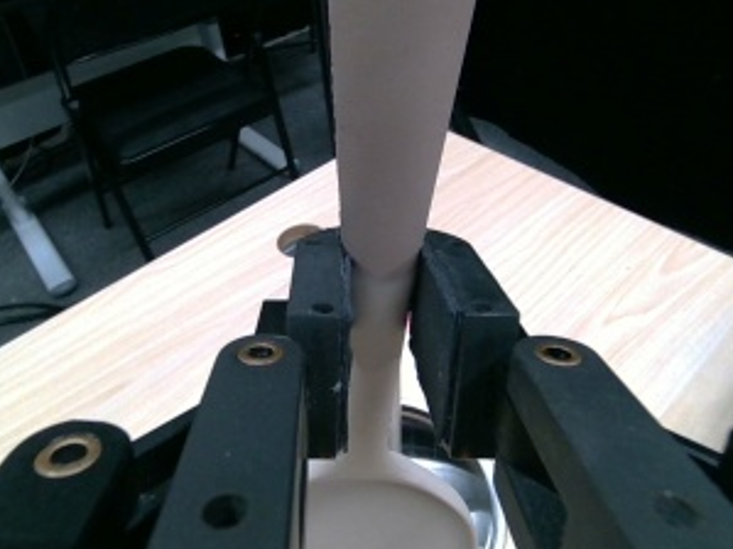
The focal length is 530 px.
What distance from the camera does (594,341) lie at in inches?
16.66

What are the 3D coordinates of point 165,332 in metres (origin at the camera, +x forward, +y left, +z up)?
(0.447, 0.172, -0.049)

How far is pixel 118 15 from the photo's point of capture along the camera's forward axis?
0.96m

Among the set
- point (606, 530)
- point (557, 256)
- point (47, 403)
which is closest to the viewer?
point (606, 530)

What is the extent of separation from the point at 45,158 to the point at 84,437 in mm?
2100

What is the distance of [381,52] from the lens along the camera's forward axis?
0.222ft

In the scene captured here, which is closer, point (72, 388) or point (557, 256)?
point (72, 388)

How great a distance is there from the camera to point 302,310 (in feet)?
0.27

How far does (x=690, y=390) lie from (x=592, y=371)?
382 millimetres

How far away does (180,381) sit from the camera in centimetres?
41.2

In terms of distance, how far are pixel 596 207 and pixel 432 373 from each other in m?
0.50

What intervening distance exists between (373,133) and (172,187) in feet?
5.64

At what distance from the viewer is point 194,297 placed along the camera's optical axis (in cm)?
47.3

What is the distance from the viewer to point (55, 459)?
0.192 ft

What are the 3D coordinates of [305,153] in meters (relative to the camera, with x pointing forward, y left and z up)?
(1.748, 0.204, 0.400)

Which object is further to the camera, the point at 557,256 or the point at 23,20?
the point at 23,20

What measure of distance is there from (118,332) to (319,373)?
42.4 cm

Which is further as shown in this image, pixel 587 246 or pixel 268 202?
pixel 268 202

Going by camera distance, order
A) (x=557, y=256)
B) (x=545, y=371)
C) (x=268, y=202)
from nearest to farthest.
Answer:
1. (x=545, y=371)
2. (x=557, y=256)
3. (x=268, y=202)

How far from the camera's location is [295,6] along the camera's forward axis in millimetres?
2138

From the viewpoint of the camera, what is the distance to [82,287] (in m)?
1.38

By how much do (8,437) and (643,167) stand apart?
0.86 metres

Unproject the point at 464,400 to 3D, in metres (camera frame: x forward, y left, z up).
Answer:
(0.085, -0.015, -0.020)
